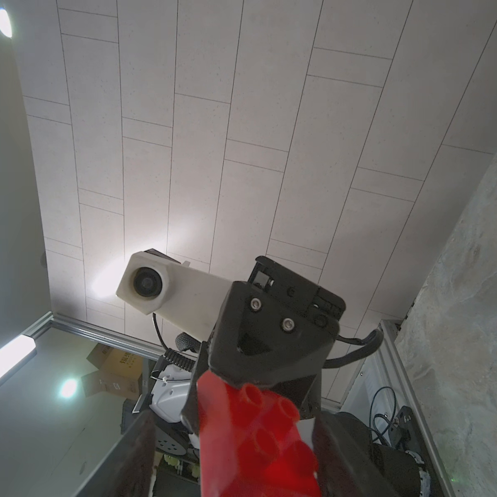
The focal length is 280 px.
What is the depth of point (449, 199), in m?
0.518
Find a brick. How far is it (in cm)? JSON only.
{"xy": [258, 439], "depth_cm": 8.6}
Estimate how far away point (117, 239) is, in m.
0.741
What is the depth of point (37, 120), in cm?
66.5
